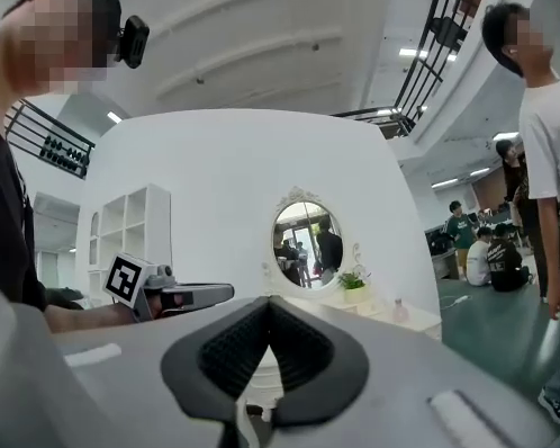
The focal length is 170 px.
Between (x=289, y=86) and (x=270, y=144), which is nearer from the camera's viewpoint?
(x=270, y=144)

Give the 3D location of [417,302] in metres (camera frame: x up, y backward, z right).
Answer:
(-0.533, -0.923, 0.920)

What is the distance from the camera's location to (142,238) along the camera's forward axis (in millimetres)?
1108

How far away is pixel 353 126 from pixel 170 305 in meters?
1.58

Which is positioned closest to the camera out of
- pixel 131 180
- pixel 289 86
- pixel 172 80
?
pixel 131 180

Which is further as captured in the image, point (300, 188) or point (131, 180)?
point (131, 180)

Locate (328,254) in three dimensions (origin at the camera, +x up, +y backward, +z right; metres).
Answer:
(-0.203, -1.083, 0.318)

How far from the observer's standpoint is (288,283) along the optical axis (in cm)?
105.3

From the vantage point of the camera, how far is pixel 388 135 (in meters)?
3.10

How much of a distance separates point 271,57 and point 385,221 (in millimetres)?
4825

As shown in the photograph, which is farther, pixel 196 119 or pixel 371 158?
pixel 196 119

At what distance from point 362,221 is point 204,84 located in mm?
5121

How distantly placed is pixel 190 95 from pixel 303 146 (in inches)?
184.03

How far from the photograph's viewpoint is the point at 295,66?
354.9 cm

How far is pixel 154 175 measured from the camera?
1406mm

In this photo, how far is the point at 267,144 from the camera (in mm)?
1291

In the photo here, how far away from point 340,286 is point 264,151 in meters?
1.12

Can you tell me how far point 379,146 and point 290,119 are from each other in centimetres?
77.3

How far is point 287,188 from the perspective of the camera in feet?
3.91

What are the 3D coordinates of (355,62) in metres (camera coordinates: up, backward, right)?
(4.240, -3.214, 2.105)

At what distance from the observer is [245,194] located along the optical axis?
122.6 centimetres

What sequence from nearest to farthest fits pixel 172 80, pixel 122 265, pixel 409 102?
pixel 122 265 < pixel 409 102 < pixel 172 80

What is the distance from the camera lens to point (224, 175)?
128.7cm
